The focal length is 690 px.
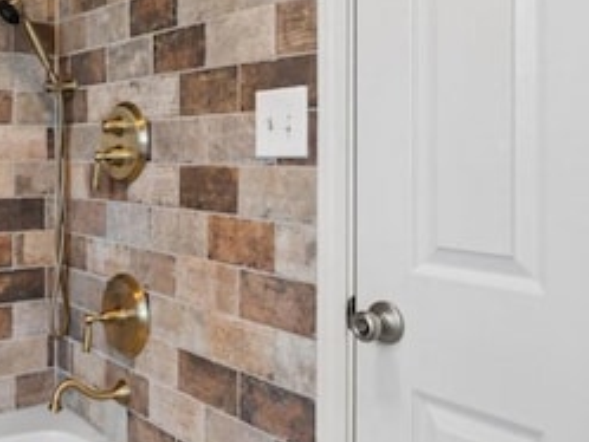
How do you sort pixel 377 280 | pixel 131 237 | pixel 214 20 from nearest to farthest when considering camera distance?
pixel 377 280 → pixel 214 20 → pixel 131 237

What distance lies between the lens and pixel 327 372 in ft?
4.14

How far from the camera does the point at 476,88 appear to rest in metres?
1.09

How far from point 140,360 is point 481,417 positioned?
0.87 meters

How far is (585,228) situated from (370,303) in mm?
361

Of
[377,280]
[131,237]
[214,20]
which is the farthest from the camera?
[131,237]

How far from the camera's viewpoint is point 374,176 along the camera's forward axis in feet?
3.99

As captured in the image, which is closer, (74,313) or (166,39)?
(166,39)

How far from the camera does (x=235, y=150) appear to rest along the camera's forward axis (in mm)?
1427

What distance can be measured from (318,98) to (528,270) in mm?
441

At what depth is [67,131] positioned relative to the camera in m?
1.95

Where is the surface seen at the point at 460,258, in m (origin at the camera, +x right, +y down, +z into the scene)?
(0.24, 0.05, 1.13)

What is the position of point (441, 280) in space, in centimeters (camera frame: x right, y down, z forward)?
(21, 9, 115)

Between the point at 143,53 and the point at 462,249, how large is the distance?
0.92 meters

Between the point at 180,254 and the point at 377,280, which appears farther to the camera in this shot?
the point at 180,254

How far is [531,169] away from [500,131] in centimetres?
7

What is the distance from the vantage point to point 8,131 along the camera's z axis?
189cm

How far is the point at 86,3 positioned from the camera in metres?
1.85

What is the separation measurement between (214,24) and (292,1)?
23cm

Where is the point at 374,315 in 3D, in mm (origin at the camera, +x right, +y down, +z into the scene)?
(120, 154, 1209)

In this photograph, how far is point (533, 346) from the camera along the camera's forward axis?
3.46ft

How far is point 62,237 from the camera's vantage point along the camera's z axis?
1.95 m
